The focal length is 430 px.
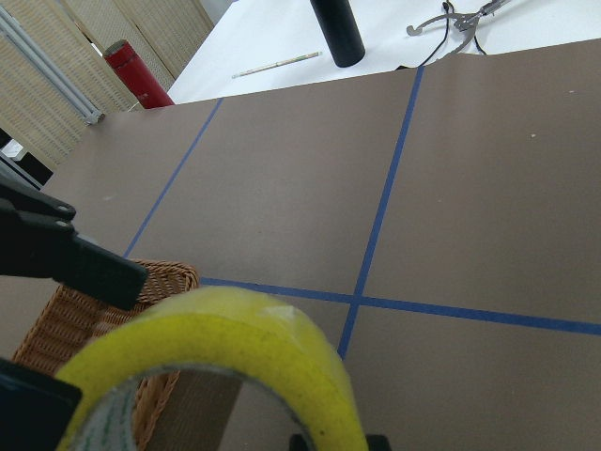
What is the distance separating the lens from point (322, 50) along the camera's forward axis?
3.351 feet

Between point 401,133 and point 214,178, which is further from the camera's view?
point 214,178

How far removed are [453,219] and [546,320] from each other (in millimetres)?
143

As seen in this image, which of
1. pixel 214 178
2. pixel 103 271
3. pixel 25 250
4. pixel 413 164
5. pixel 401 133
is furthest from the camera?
pixel 214 178

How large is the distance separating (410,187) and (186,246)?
331mm

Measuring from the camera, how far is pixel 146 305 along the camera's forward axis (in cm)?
57.5

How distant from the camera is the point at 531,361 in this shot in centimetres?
36.2

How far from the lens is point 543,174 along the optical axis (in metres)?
0.465

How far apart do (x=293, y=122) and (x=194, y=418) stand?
464mm

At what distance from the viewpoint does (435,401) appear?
0.374 metres

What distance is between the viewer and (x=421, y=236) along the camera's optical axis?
0.481m

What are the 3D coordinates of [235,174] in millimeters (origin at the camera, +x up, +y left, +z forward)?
(80, 105, 697)

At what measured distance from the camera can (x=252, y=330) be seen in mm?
114

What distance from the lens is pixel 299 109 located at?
73.1 centimetres

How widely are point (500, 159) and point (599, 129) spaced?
4.05 inches

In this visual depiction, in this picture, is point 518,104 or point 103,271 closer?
point 103,271

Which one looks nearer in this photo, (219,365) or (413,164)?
(219,365)

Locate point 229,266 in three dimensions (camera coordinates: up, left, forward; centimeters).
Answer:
(-5.6, 9.5, 57.7)

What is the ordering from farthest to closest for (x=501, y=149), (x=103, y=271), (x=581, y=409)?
1. (x=501, y=149)
2. (x=581, y=409)
3. (x=103, y=271)

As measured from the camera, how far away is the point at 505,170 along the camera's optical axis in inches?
19.18

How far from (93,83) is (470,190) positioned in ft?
4.767

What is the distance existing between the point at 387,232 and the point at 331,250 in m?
0.070

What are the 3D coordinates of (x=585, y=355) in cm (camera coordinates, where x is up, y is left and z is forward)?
(-10.6, -23.0, 34.9)
